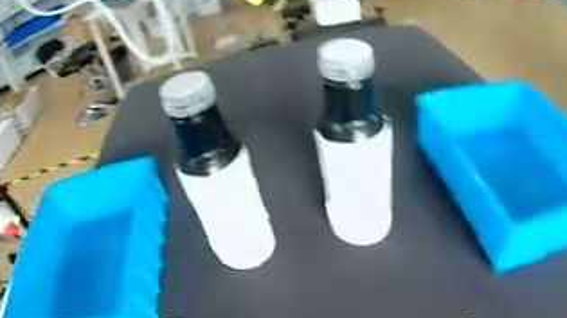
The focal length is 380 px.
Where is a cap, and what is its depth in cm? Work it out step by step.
Location: (346, 61)
Endpoints: (319, 60), (373, 60)
Size in pixels = 373 - 319 = 54 px
Real size ≈ 4.0 cm
Depth = focal length * real size / size in pixels = 380 * 4.0 / 54 = 28.1 cm
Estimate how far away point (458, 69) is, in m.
0.644
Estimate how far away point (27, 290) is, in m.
0.305
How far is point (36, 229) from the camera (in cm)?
35.3
